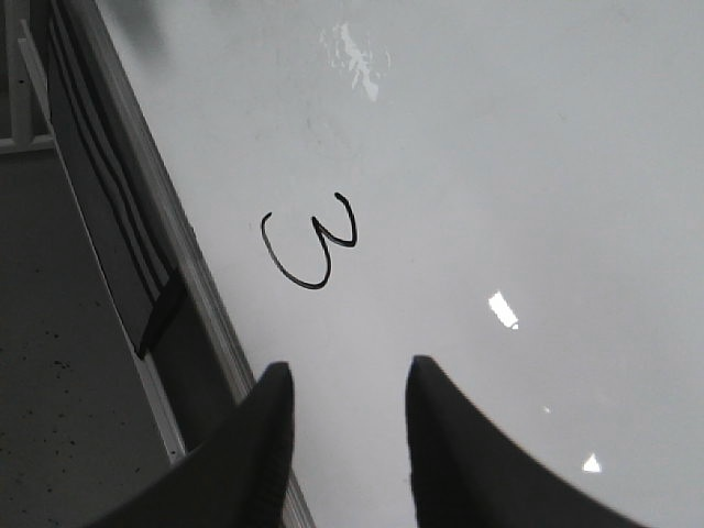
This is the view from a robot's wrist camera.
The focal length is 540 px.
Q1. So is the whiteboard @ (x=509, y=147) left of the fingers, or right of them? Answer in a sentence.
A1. Relative to my fingers, the whiteboard is on my right.

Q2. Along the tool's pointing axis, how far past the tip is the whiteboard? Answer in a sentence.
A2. The gripper's remaining advance to be level with the whiteboard is 21.4 centimeters.

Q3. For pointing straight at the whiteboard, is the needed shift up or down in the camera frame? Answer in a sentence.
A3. To point right at the whiteboard, the image-frame shift for the gripper is up.

